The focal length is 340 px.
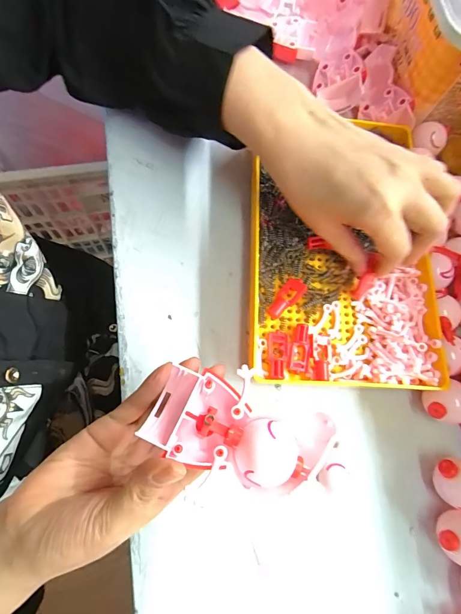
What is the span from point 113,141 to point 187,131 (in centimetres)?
9.1

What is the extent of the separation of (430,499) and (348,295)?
170mm

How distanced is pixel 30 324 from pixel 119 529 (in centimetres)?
17.9

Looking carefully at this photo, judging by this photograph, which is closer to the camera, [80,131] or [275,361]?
[275,361]

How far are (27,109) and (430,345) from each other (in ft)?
3.009

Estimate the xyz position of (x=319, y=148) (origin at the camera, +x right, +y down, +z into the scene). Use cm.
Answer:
(5.6, -9.9, 21.0)

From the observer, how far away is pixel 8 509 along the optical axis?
0.201m

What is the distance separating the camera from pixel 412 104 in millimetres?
325

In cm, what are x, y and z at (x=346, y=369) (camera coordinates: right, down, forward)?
(9.2, 4.9, 26.7)

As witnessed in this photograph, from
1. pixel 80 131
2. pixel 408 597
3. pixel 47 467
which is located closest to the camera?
pixel 47 467

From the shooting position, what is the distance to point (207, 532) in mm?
238

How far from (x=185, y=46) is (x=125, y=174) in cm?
13.0

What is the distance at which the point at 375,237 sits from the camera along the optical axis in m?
0.224

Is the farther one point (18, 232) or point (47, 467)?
point (18, 232)

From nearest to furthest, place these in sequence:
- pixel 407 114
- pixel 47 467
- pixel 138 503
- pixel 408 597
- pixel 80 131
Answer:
pixel 138 503
pixel 47 467
pixel 408 597
pixel 407 114
pixel 80 131

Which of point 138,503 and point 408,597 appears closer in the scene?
point 138,503

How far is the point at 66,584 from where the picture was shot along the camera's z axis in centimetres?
87.1

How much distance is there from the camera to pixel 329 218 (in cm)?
23.2

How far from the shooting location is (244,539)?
0.784 feet

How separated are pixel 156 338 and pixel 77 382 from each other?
0.154 metres

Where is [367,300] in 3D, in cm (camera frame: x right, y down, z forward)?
(11.5, -0.6, 28.3)

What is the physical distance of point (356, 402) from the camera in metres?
0.277

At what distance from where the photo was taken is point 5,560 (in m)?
0.188
